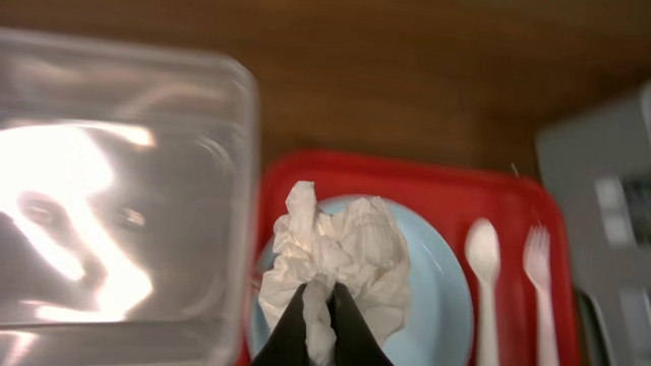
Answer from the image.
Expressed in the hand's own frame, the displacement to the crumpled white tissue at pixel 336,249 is 0.4 cm to the right, 0.6 cm up and 1.6 cm forward.
